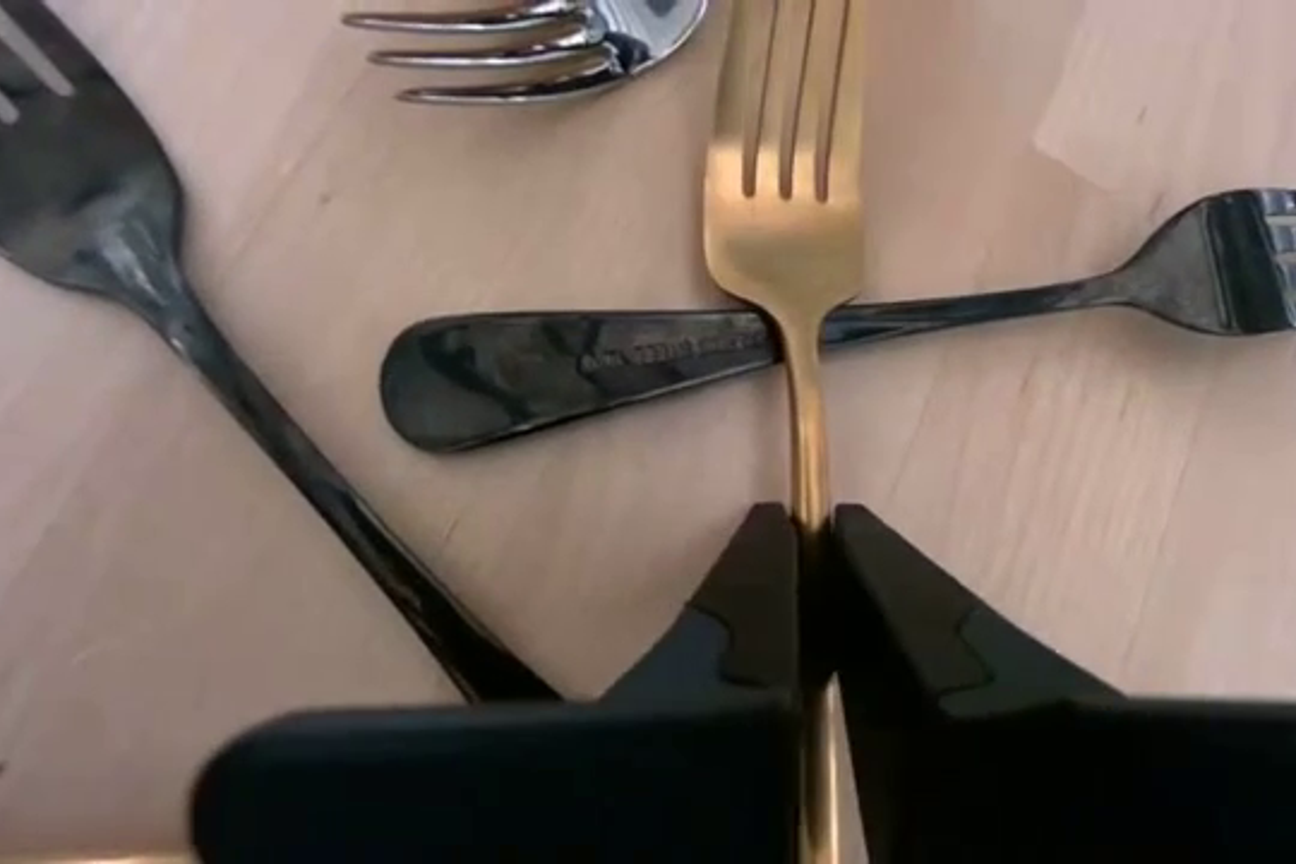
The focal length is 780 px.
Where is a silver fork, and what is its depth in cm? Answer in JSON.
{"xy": [577, 46], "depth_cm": 9.5}
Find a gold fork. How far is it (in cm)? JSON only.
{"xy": [781, 183], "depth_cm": 9.8}
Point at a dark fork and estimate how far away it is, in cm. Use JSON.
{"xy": [70, 188], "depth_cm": 8.4}
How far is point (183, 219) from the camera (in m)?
0.087
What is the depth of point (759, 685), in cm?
6.1
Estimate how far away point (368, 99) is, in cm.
9.4
